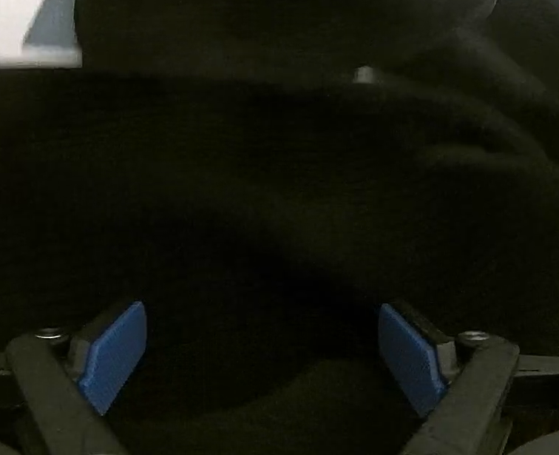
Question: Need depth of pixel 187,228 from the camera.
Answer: 15.7 cm

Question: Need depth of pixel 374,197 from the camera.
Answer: 16.4 cm

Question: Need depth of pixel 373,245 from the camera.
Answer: 15.9 cm

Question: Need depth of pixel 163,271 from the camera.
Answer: 15.3 cm

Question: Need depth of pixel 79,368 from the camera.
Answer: 9.7 cm

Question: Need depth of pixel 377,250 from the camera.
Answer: 15.9 cm

